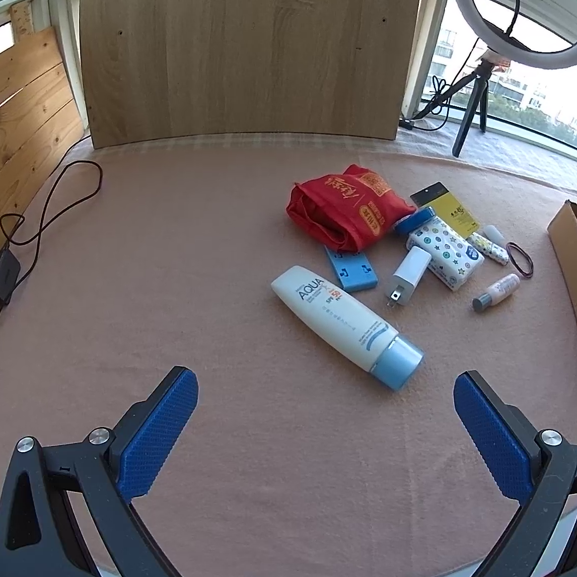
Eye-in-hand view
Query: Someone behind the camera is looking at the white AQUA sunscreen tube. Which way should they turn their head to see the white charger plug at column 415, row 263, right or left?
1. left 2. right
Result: 2. right
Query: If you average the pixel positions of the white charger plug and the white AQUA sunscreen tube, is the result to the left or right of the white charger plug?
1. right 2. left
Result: 2. left
